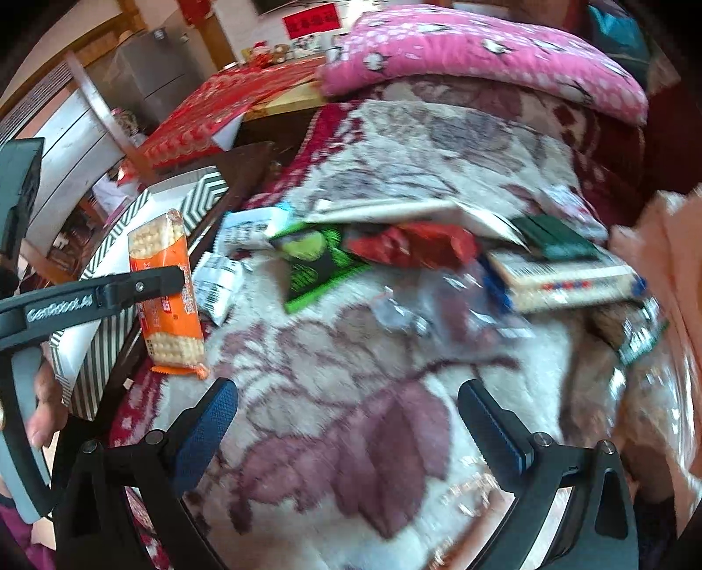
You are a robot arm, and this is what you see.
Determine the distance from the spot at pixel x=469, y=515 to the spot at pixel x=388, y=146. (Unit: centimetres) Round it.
35 centimetres
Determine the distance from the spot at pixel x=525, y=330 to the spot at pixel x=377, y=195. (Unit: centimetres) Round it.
16 centimetres
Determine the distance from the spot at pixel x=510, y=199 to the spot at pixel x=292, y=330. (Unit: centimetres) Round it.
23 centimetres
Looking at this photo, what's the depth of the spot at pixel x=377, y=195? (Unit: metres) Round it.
0.22 metres
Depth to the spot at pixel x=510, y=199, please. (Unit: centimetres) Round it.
21 centimetres
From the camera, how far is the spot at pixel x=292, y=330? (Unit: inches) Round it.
7 inches
